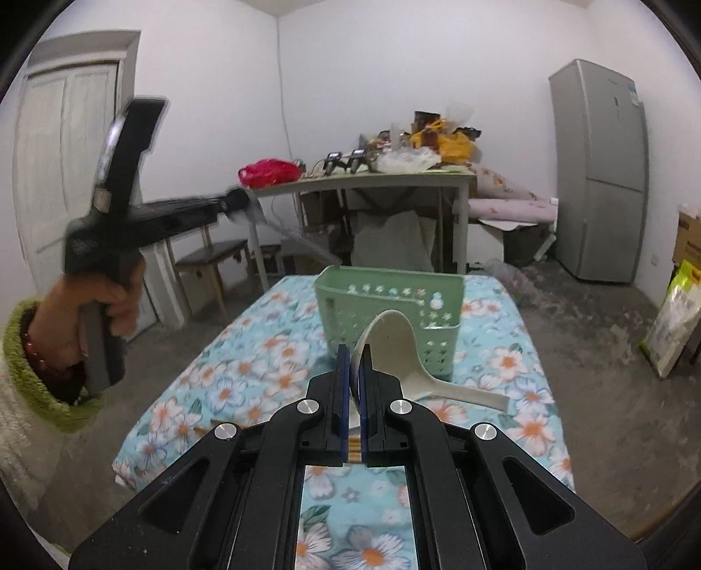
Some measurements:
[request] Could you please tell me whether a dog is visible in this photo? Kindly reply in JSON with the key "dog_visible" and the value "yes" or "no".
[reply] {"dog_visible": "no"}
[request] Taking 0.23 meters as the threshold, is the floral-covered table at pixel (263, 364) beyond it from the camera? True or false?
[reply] true
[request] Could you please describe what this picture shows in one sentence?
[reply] A black gripper holds a pale, curved utensil over a table with a blue floral cloth and a green basket, while a hand on the left holds another dark device in a white-walled room.
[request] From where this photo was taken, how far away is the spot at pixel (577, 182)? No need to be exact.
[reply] 1.32 meters
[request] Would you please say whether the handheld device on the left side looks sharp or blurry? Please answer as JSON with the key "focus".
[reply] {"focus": "blurry"}
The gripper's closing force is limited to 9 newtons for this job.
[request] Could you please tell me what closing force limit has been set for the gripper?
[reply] The gripper's closing force is limited to 9 newtons.
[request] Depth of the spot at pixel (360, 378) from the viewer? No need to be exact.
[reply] 0.10 meters
